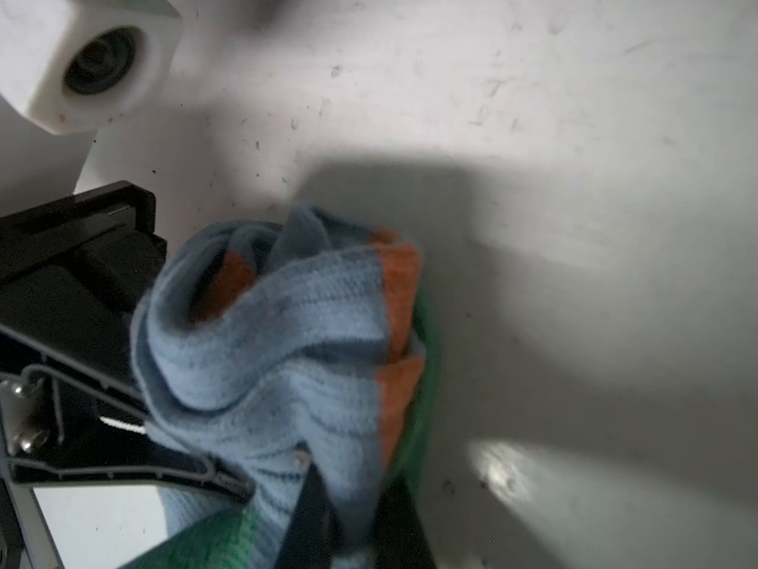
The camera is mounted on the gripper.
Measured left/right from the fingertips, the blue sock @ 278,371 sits 0.5 inches left.
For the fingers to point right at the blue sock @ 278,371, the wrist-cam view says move up.
